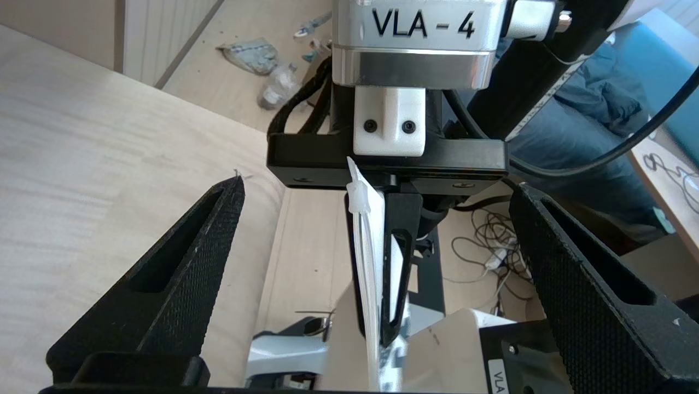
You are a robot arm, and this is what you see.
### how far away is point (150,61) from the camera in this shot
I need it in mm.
1052 mm

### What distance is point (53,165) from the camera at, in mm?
267 mm

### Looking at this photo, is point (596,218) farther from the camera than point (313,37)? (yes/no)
no

